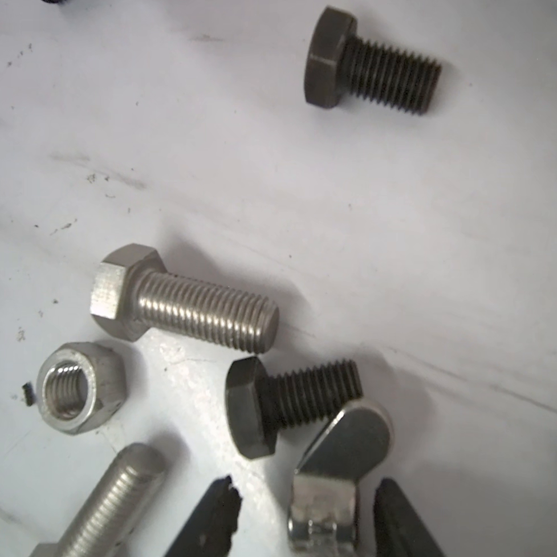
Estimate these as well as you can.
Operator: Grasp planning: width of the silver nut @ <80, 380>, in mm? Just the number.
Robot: 26
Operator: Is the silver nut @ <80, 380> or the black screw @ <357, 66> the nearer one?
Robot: black screw
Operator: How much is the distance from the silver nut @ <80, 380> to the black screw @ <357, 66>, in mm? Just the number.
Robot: 120
